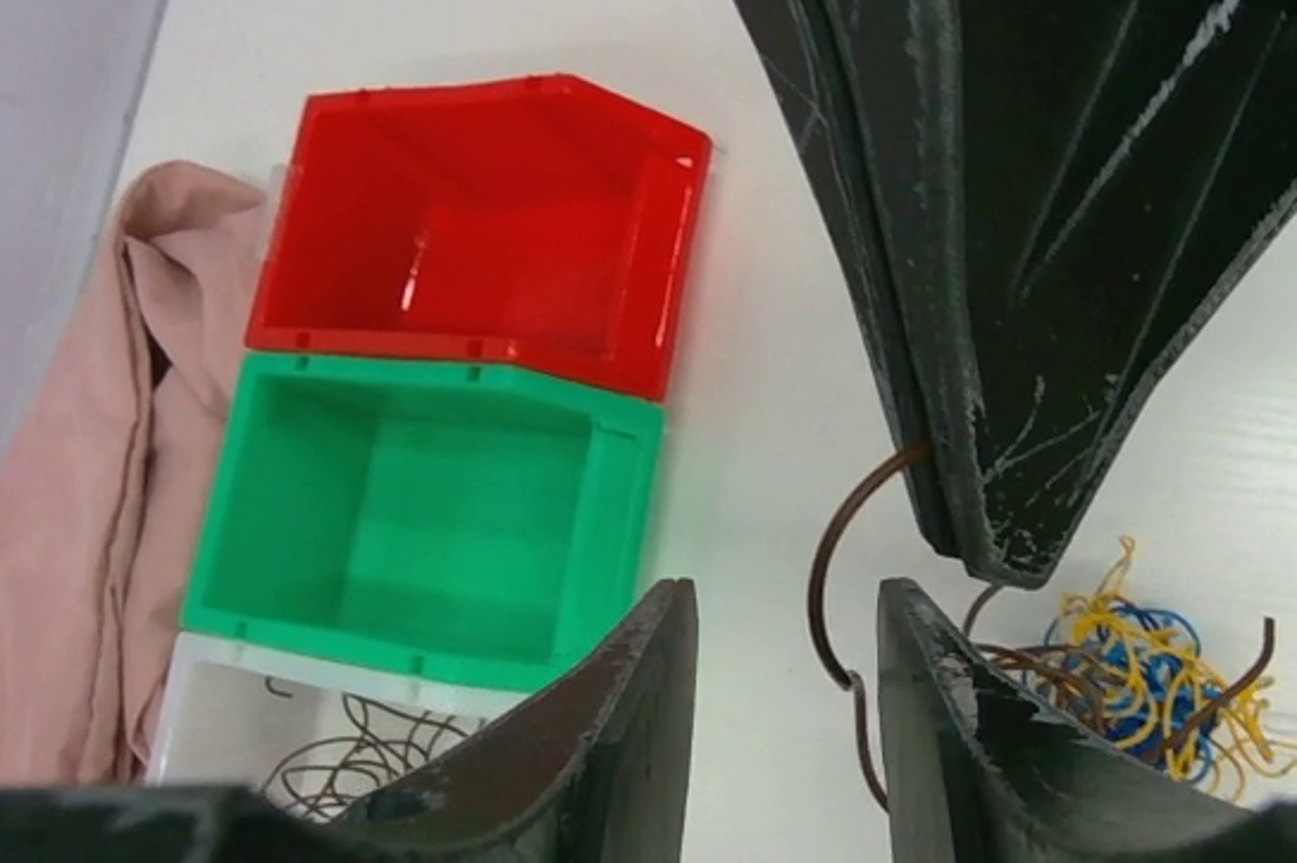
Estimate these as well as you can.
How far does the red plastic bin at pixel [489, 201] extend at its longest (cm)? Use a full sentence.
At full length, the red plastic bin at pixel [489, 201] measures close to 18.2 cm.
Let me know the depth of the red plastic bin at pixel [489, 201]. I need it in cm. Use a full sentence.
From the viewpoint of this photo, the red plastic bin at pixel [489, 201] is 50.6 cm away.
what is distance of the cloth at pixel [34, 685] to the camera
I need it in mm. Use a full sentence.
The cloth at pixel [34, 685] is at a depth of 455 mm.
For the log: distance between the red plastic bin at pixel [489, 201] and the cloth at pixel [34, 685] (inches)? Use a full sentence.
A string stretched from the red plastic bin at pixel [489, 201] to the cloth at pixel [34, 685] would measure 11.8 in.
